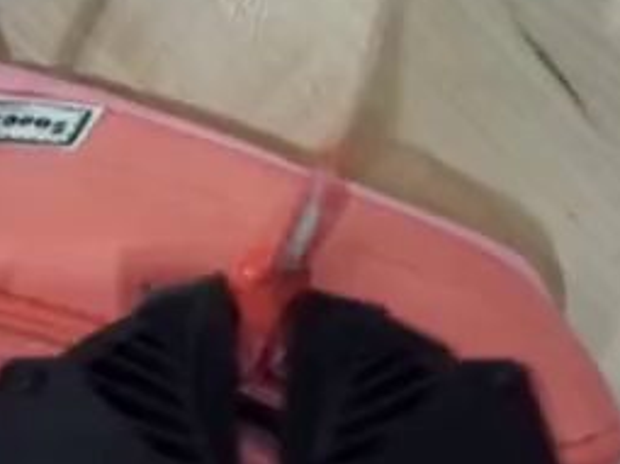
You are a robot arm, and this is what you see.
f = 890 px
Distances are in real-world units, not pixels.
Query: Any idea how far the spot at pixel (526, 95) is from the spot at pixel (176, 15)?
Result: About 10.3 centimetres.
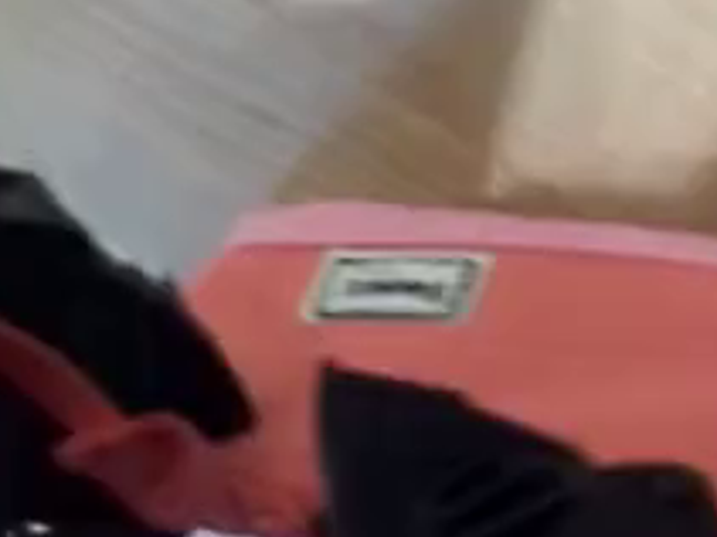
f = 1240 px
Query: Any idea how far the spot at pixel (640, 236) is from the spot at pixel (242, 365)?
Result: About 8.3 centimetres.
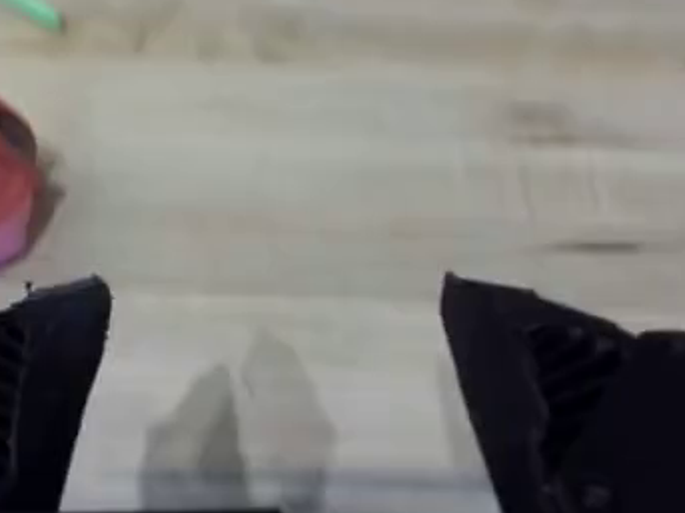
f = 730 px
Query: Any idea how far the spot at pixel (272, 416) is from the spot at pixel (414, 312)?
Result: About 8.5 centimetres.
